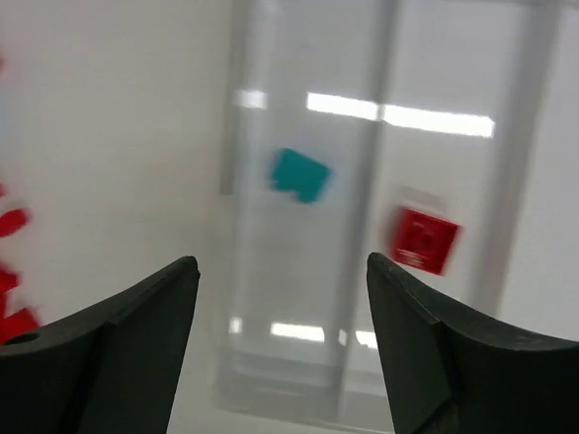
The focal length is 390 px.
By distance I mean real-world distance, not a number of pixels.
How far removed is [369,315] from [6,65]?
29.8cm

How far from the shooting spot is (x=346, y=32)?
23.0 centimetres

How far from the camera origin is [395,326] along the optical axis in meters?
0.106

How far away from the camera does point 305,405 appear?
0.254 meters

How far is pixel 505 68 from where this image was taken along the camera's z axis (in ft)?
0.735

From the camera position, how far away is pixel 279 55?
23.8 centimetres

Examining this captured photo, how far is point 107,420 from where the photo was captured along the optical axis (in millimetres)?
79

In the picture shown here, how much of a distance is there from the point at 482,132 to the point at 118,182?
24.0 cm

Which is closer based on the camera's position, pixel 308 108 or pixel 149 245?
pixel 308 108

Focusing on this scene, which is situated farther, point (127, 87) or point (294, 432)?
point (294, 432)

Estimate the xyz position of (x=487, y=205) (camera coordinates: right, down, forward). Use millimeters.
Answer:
(123, -7, 240)

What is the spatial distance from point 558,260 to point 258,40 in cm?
23.2

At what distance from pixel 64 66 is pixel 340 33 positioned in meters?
0.184

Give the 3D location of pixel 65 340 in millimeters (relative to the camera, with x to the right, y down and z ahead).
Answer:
(-42, 23, 73)

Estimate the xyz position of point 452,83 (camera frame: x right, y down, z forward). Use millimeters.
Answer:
(97, -80, 229)

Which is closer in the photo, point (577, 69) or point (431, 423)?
point (431, 423)

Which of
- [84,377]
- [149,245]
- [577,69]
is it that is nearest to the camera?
[84,377]

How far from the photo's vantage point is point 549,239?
238 millimetres

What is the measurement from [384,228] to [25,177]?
255mm

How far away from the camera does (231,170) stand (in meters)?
0.260

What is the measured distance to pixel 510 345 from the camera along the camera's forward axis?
6.2 centimetres

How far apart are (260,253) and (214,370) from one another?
0.102 meters

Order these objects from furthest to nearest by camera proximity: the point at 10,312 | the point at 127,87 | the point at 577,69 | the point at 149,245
the point at 10,312 > the point at 149,245 > the point at 127,87 > the point at 577,69
